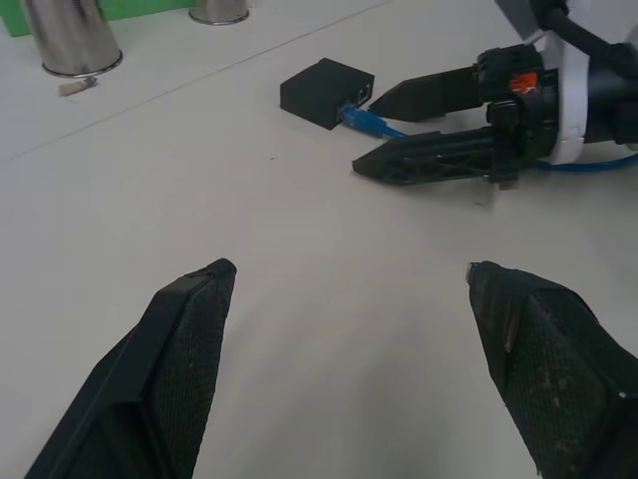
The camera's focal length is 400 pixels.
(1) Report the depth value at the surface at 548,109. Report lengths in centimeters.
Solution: approx. 19.3 centimeters
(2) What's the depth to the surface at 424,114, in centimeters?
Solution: approx. 28.3 centimeters
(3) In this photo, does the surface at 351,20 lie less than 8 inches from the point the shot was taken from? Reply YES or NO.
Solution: NO
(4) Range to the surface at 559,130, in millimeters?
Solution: approx. 194 millimeters
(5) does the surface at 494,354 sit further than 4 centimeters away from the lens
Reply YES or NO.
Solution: YES
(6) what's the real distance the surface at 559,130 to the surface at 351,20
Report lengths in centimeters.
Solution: approx. 32.5 centimeters
